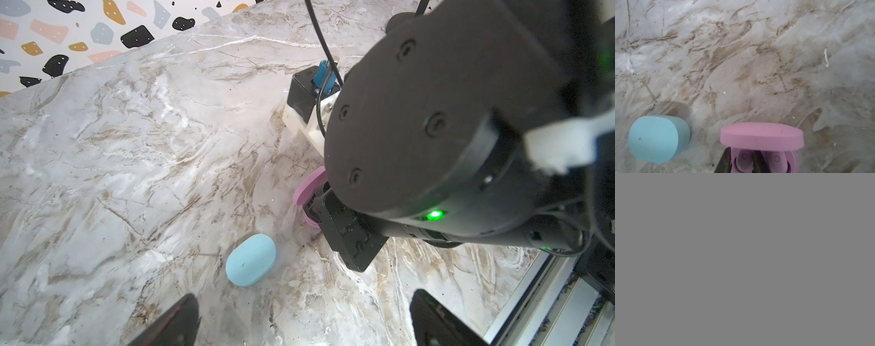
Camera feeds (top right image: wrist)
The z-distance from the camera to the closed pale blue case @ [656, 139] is 11.2 centimetres.
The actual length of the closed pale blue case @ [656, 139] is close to 6.1 centimetres.
